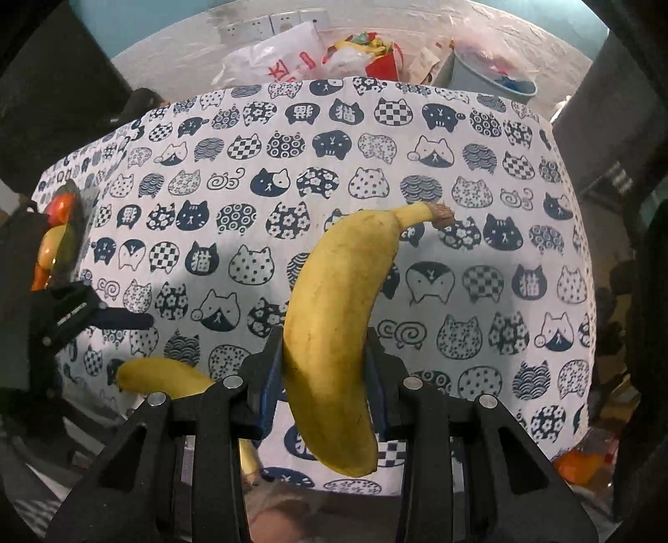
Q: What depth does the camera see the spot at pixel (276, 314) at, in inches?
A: Depth: 8.1 in.
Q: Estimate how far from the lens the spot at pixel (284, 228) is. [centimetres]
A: Its depth is about 22.9 cm.
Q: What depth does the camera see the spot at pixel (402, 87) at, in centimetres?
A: Roughly 22.4 cm.
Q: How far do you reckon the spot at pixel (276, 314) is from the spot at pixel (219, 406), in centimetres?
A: approx 14.1 cm
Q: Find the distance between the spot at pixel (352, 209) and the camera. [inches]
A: The camera is 8.9 in from the spot at pixel (352, 209).
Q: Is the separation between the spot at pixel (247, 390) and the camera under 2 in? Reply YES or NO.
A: NO
